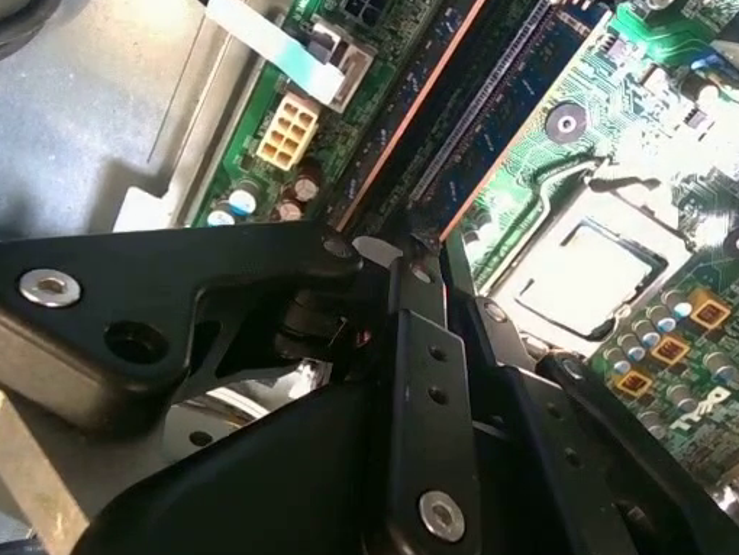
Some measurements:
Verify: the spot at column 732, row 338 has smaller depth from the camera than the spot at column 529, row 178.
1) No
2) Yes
1
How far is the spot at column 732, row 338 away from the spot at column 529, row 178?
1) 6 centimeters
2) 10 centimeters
2
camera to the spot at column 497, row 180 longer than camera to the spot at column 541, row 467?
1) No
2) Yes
2
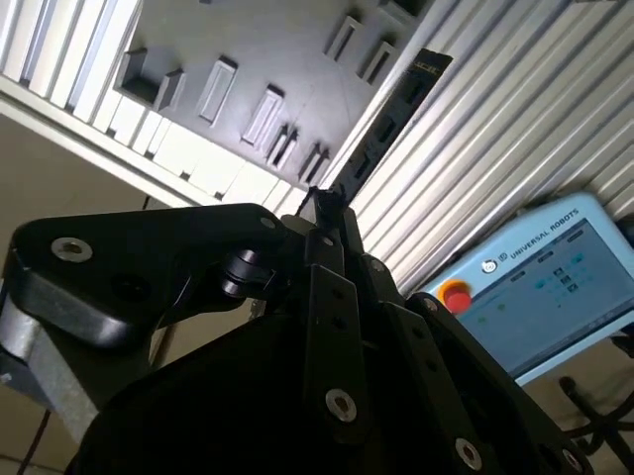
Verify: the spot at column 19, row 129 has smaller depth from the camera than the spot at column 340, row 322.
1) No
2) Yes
1
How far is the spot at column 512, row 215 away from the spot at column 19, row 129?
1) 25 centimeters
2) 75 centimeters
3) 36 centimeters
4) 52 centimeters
4
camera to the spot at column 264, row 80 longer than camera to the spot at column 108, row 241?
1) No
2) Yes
2
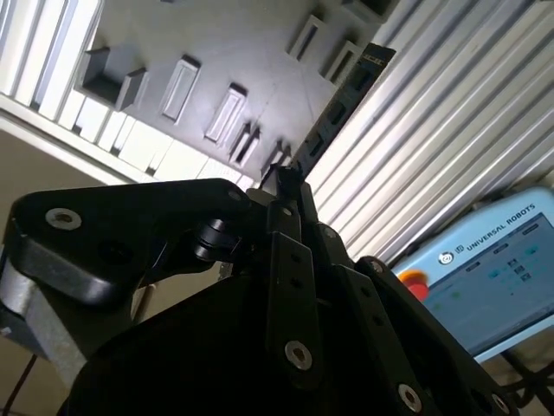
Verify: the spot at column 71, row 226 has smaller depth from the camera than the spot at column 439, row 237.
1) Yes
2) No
1
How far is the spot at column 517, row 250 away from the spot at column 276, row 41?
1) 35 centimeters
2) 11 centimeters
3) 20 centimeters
1
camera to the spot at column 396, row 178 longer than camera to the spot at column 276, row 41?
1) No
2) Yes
2
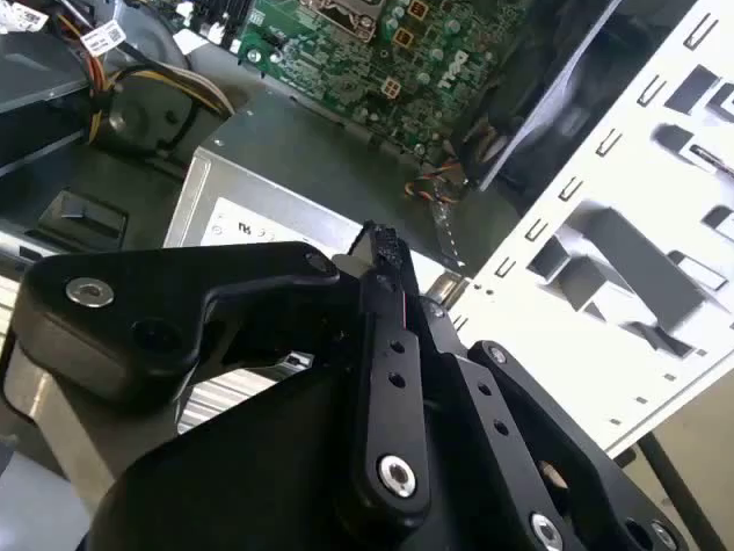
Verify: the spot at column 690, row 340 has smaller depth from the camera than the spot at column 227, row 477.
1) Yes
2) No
2
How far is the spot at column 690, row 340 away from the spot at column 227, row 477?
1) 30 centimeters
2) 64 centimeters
1
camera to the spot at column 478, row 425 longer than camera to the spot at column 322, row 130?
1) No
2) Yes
1
